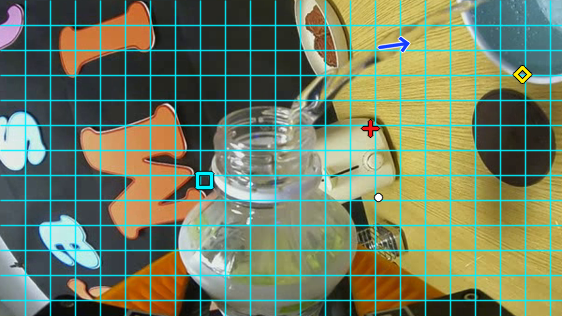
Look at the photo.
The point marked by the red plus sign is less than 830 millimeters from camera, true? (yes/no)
Yes.
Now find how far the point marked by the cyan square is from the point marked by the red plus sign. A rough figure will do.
427 millimeters.
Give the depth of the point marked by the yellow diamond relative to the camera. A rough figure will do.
84 millimeters.
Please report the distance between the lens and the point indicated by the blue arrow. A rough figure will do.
283 millimeters.
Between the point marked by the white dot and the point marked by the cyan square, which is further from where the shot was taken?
The point marked by the cyan square.
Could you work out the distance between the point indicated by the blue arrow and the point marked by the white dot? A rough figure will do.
331 millimeters.
